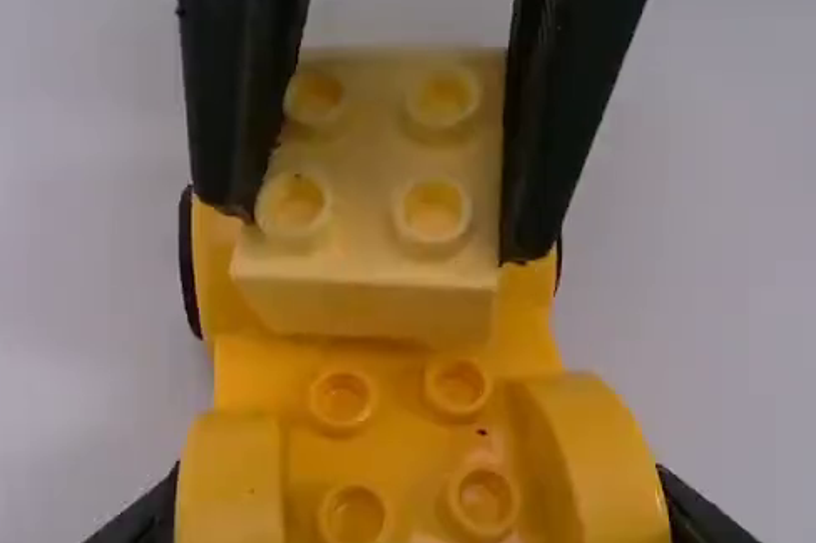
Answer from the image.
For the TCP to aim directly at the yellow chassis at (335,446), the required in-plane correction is 1.1 cm to the left and 1.5 cm up.
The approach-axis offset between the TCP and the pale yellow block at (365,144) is 1.2 cm.
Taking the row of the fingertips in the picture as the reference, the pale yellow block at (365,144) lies above it.
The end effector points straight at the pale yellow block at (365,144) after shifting 0.7 cm to the left and 5.0 cm up.
